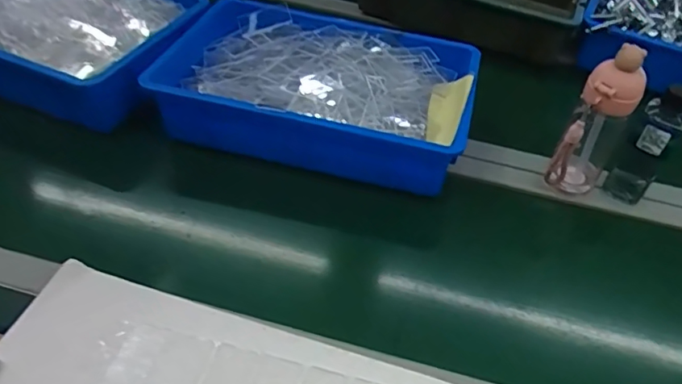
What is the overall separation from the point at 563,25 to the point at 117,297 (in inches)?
33.20

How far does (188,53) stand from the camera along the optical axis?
0.79m

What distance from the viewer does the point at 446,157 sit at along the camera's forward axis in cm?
67.7

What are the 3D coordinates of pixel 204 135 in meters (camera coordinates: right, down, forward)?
(-0.182, -0.076, 0.735)

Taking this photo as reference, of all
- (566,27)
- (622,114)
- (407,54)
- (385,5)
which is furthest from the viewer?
(385,5)

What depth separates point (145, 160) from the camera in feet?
2.85

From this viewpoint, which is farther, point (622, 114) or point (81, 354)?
point (622, 114)

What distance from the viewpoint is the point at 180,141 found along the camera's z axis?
2.524 feet

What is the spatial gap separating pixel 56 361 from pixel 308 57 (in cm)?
49.0

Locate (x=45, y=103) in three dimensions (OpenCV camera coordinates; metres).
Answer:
(-0.452, -0.135, 0.859)

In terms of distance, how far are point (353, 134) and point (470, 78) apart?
0.22 metres

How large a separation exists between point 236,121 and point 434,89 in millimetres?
288

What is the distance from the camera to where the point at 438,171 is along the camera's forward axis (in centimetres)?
69.2

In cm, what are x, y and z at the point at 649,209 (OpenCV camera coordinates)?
(43.9, 2.4, 72.1)

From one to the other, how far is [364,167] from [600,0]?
68.3 cm

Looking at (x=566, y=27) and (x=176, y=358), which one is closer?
(x=176, y=358)

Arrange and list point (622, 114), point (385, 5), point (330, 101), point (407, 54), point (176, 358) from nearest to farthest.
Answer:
point (176, 358) < point (622, 114) < point (330, 101) < point (407, 54) < point (385, 5)

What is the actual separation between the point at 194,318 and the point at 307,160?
25.9 cm

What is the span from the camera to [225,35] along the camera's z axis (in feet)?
2.81

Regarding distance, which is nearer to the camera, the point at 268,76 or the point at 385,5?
the point at 268,76

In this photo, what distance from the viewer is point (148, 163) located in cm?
87.2

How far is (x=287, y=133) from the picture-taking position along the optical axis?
26.82 inches

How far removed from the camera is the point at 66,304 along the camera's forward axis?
570 mm
